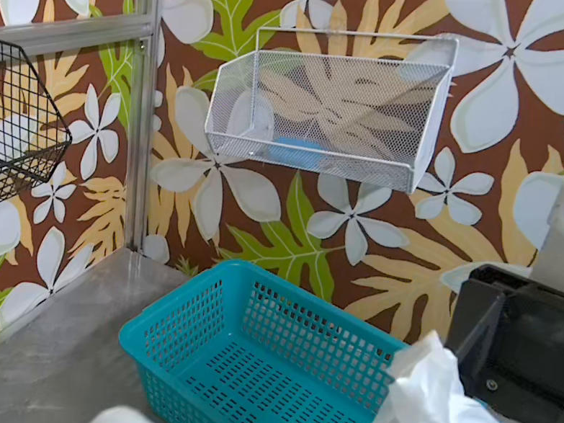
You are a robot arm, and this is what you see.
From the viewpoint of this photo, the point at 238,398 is 639 millimeters away.
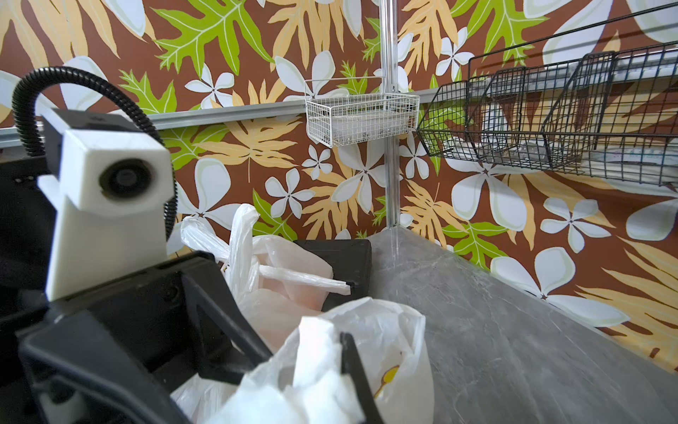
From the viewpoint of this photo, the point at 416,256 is 664 millimeters away.
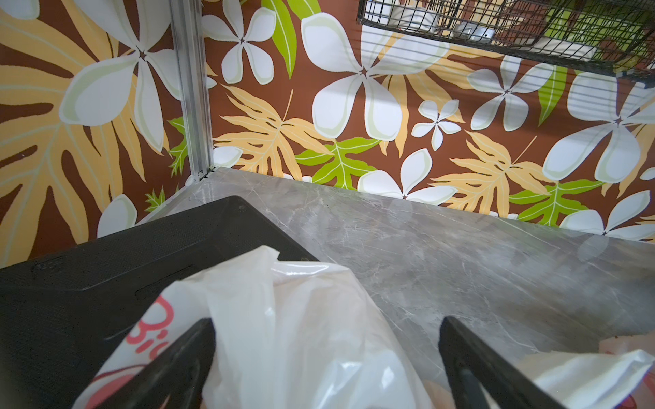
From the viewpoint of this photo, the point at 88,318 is 151 millimeters away.
